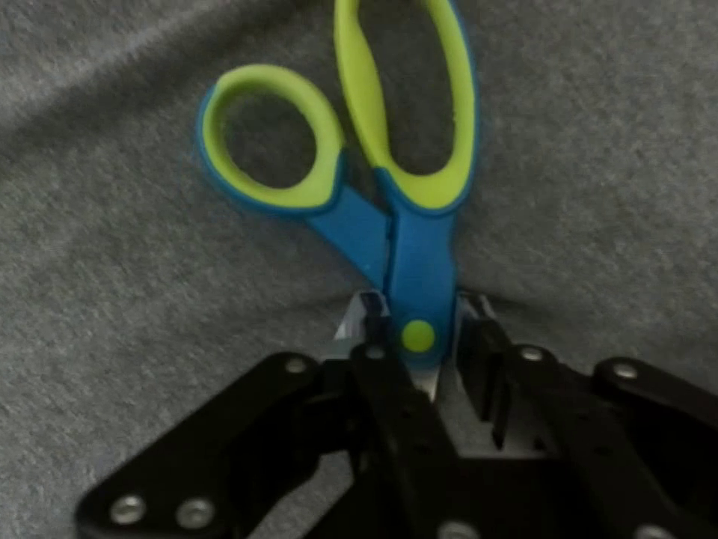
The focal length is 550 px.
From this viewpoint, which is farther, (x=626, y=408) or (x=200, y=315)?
(x=200, y=315)

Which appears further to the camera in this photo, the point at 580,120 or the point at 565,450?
the point at 580,120

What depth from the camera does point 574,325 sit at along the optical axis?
0.190m

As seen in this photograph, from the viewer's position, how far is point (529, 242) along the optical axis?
0.612 feet

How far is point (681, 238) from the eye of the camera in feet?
0.617

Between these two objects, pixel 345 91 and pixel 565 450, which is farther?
pixel 345 91

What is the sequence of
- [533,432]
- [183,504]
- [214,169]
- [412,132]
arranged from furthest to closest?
[412,132], [214,169], [533,432], [183,504]

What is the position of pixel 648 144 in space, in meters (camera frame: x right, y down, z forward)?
(0.094, -0.041, 0.185)

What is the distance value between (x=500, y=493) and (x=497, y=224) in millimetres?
113

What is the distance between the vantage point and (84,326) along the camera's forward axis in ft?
0.601

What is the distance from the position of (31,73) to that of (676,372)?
0.238 metres

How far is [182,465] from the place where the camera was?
0.287ft

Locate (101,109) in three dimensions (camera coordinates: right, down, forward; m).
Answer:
(-0.086, -0.053, 0.178)

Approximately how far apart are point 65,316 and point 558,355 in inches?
6.65

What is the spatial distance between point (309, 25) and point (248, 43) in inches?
0.81

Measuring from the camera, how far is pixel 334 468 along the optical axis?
191mm

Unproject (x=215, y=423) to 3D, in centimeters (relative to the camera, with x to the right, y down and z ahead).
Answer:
(-2.6, 2.8, 9.9)

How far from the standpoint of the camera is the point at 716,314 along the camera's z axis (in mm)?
191

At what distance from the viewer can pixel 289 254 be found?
184 millimetres

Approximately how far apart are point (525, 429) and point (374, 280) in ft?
0.222

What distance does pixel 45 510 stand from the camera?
0.188m

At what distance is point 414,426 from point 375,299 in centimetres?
7.1

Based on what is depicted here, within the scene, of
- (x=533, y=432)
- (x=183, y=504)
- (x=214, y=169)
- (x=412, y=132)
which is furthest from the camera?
(x=412, y=132)
